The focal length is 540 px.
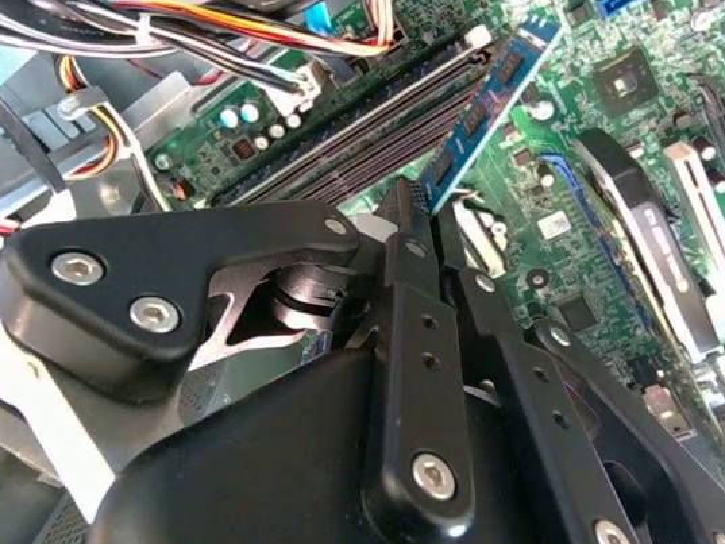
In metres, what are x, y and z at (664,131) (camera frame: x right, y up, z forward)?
(0.130, 0.060, 0.223)

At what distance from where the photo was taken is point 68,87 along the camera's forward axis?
0.684 feet

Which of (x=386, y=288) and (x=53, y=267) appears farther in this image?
(x=386, y=288)

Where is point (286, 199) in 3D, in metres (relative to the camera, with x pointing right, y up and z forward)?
(-0.035, 0.034, 0.251)

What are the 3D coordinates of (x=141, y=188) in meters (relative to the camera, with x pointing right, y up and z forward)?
(-0.104, 0.039, 0.251)

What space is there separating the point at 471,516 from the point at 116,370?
0.051 m

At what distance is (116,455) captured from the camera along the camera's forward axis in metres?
0.071

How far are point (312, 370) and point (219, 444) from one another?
0.022 meters

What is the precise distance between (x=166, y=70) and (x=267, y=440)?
22.0 centimetres

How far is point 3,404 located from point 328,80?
17.1 centimetres

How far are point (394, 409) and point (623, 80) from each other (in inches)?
7.78

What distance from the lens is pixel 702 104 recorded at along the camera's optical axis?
215 mm

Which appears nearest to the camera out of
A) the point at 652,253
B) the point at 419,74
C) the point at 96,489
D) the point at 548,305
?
the point at 96,489

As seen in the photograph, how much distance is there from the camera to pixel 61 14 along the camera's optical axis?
16.2cm

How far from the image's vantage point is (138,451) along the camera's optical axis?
0.073m

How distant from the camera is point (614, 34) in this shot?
20.5 cm

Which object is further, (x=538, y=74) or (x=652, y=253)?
(x=538, y=74)

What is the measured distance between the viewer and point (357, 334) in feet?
0.364

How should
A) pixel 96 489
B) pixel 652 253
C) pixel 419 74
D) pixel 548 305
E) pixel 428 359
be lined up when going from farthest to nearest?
pixel 548 305 → pixel 419 74 → pixel 652 253 → pixel 428 359 → pixel 96 489

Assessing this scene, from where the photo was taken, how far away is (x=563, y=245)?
0.257m

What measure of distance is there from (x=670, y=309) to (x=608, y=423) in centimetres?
10.5

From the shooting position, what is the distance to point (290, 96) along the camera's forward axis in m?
0.205

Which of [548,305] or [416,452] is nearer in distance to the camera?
[416,452]
